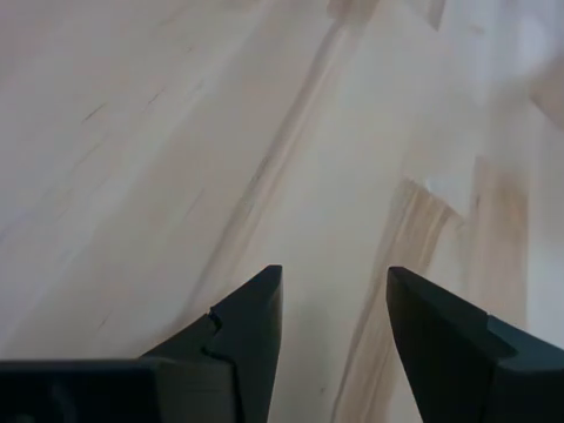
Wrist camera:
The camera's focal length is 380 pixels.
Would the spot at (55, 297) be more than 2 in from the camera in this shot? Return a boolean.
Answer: true
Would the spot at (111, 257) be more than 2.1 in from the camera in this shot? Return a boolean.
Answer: true
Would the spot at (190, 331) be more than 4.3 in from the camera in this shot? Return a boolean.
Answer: false
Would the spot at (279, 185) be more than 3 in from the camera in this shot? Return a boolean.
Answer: true
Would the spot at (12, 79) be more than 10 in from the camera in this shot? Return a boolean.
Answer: false
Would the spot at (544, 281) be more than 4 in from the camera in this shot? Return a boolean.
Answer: true
